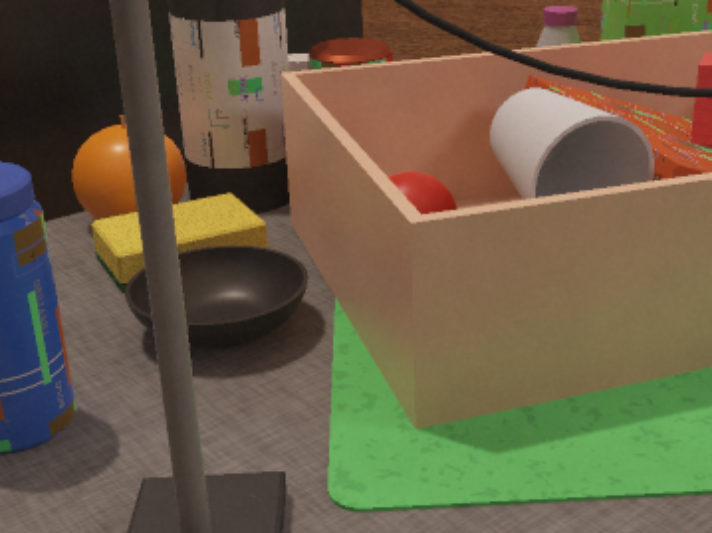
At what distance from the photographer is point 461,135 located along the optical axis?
33.11 inches

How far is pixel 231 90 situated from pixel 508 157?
261 millimetres

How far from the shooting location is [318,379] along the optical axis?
63.5 centimetres

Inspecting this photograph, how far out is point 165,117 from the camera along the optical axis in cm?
106.3

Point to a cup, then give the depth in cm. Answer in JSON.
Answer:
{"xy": [576, 153], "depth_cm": 69.5}

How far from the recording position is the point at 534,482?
1.743 ft

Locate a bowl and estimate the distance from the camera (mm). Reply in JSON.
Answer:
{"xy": [229, 294], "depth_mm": 726}

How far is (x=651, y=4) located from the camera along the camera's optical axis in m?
0.90

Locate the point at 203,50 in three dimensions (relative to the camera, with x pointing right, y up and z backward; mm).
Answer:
(-113, 161, -814)

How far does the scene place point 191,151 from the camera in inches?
33.95

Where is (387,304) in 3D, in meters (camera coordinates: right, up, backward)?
(0.018, -0.021, -0.595)

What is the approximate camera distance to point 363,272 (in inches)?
25.07

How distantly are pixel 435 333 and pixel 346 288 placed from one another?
14.1 cm

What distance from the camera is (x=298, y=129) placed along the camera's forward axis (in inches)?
29.88

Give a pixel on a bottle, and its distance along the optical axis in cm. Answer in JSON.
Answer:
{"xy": [225, 16], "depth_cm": 80.0}
